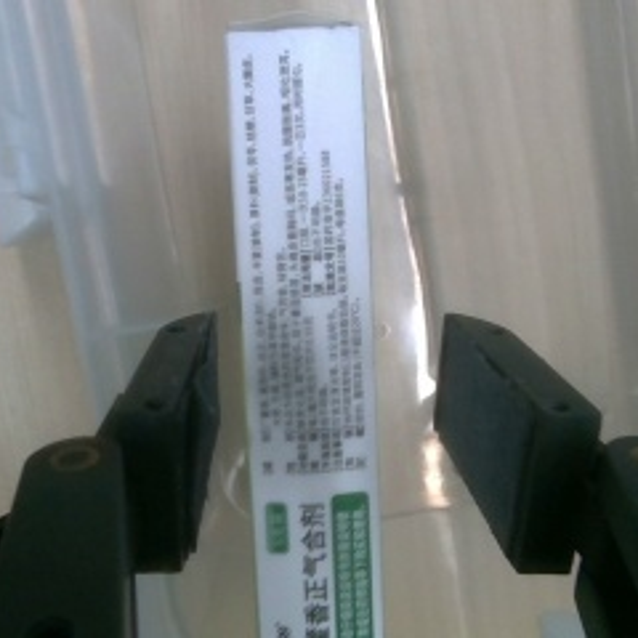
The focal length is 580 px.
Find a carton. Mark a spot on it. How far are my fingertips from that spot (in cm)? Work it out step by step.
Where the fingertips would meet: pixel (321, 352), depth ~ 11.2 cm
Carton: pixel (307, 200), depth ~ 11.5 cm
Ahead = object depth - fingertip depth = 11.5 - 11.2 = 0.3 cm
Right of the fingertips ~ -0.3 cm
Down from the fingertips ~ -3.0 cm
Distance = sqrt(ahead**2 + right**2 + down**2) = sqrt(0.3**2 + (-0.3)**2 + (-3.0)**2) = 3.0 cm
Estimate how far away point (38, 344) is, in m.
0.22
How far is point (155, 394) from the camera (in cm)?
7.7
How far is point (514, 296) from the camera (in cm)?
21.7
